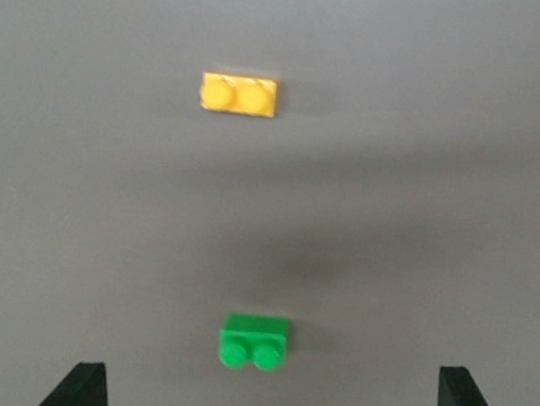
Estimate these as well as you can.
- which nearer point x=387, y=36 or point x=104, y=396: point x=104, y=396
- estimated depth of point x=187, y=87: 0.530 m
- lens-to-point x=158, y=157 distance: 0.553 m
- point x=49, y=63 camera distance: 0.538 m
